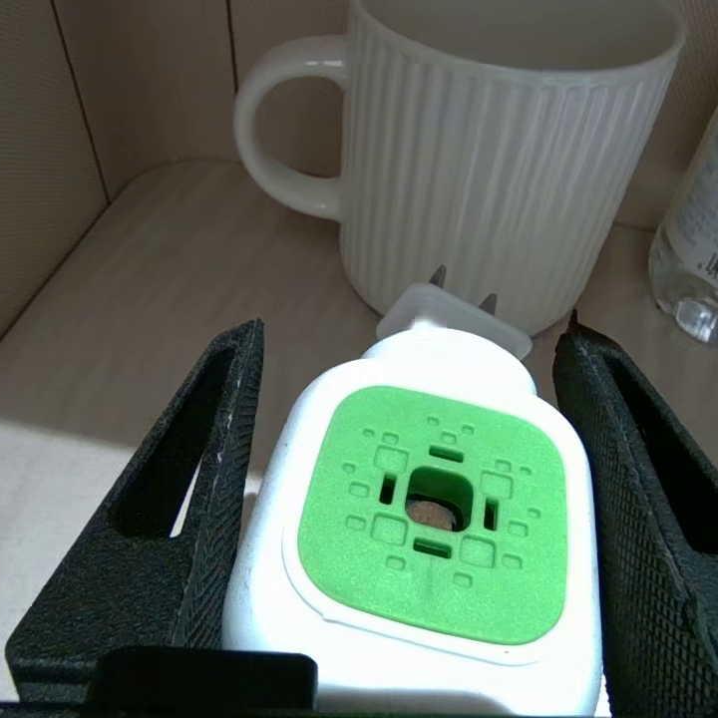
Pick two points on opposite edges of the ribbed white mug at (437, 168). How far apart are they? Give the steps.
Physical span ≈ 12.3 cm
Edge pixels: (245, 168), (635, 168)
Span in pixels = 635 - 245 = 390 px
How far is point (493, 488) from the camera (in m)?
0.083
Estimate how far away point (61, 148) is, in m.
0.232
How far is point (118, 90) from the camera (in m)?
0.262
